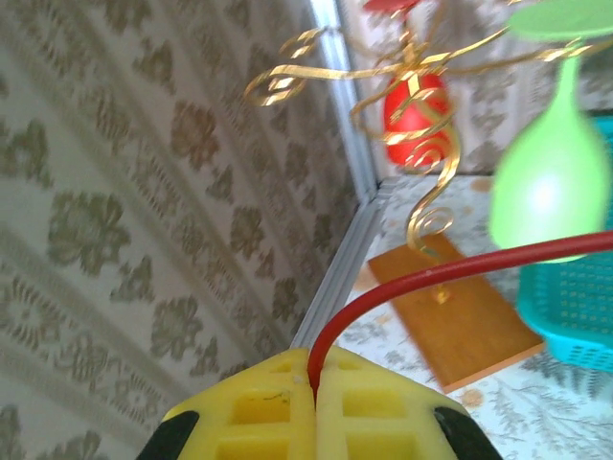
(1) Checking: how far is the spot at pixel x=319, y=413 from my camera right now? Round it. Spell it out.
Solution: Six centimetres
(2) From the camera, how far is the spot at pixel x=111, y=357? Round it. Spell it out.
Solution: Thirty-one centimetres
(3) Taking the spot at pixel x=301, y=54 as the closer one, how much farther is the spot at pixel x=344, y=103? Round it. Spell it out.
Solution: Eleven centimetres
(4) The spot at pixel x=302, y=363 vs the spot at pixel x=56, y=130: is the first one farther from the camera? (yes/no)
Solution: No
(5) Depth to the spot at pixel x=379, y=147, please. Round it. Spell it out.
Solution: Seventy centimetres
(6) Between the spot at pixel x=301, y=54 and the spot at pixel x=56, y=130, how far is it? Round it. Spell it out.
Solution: Thirty-five centimetres
